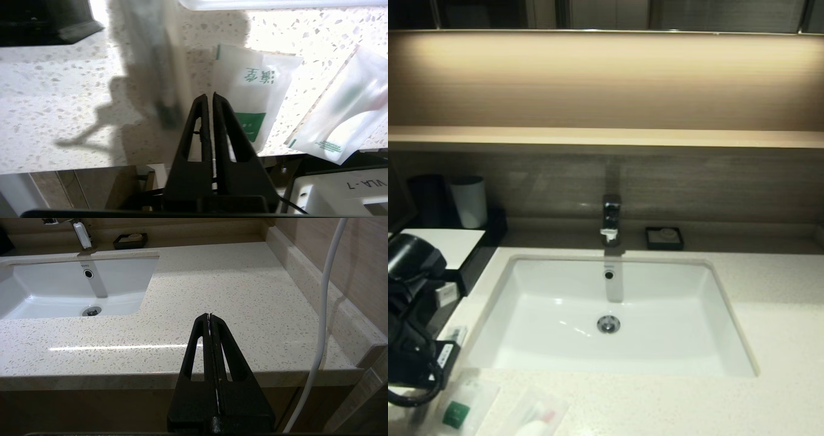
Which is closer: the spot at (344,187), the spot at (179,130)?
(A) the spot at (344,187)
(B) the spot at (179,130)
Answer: B
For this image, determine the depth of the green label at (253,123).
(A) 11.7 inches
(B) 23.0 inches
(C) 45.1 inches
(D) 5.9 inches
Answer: D
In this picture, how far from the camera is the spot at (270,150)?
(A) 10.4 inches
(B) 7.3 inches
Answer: B
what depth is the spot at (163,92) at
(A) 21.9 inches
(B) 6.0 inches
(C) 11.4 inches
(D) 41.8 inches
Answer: B
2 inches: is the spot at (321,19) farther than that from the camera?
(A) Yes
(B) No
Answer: A
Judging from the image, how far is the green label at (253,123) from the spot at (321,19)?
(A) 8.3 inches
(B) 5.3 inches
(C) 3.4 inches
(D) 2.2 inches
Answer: C
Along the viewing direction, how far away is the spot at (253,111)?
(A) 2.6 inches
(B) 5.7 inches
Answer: B
